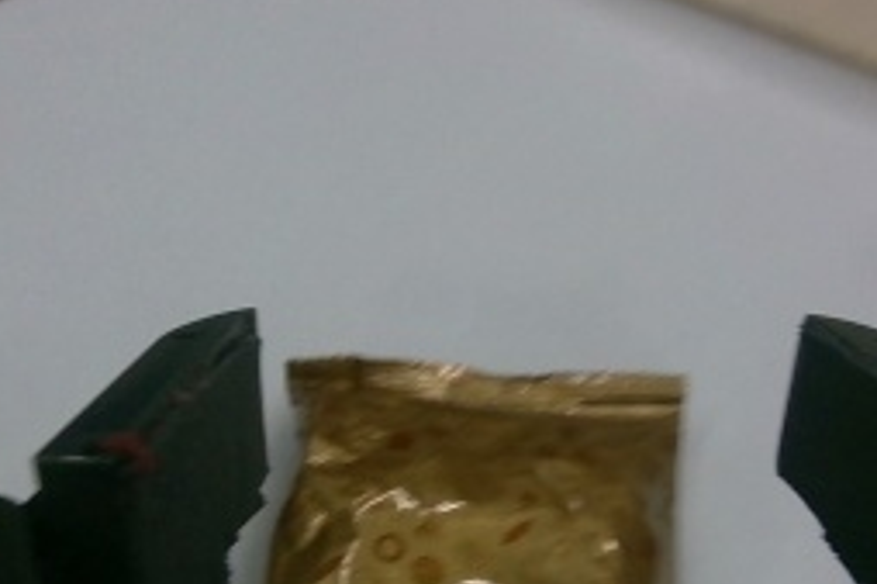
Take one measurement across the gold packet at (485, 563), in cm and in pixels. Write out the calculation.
Physical size: about 7.6 cm
Endpoints: (274, 551), (656, 573)
Size in pixels = sqrt((656 - 274)^2 + (573 - 551)^2) = 383 px
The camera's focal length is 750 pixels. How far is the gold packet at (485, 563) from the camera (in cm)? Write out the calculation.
Depth = focal length * physical size / size in pixels = 750 * 7.6 / 383 = 14.9 cm
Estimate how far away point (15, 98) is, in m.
0.277
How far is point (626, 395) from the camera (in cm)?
17.9
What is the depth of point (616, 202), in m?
0.254
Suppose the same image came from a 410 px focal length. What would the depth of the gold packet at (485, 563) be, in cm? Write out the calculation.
Depth = focal length * physical size / size in pixels = 410 * 7.6 / 383 = 8.1 cm
